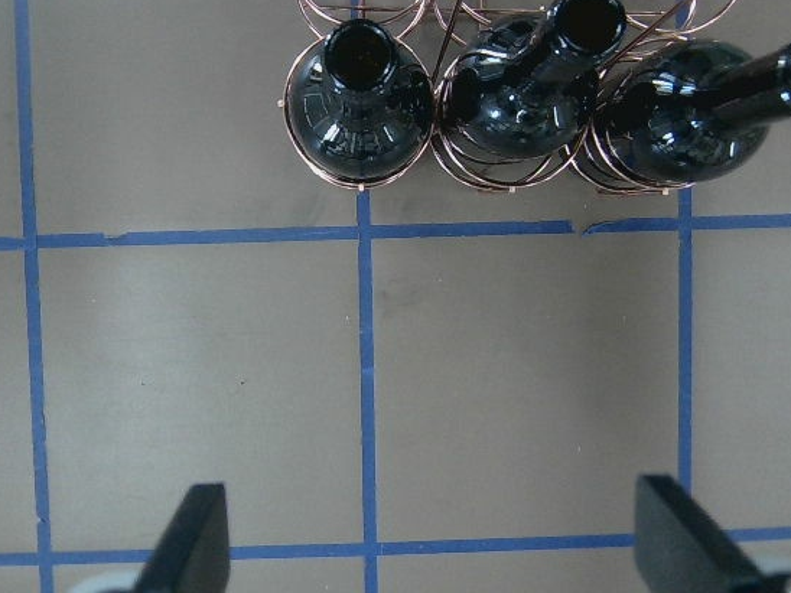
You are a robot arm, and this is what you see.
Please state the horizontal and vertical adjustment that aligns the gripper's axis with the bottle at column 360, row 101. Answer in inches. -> 0.7 inches to the left, 4.1 inches up
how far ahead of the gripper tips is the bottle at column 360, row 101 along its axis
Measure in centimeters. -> 9.5 centimeters
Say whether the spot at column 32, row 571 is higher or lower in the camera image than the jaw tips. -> lower
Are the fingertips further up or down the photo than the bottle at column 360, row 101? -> down
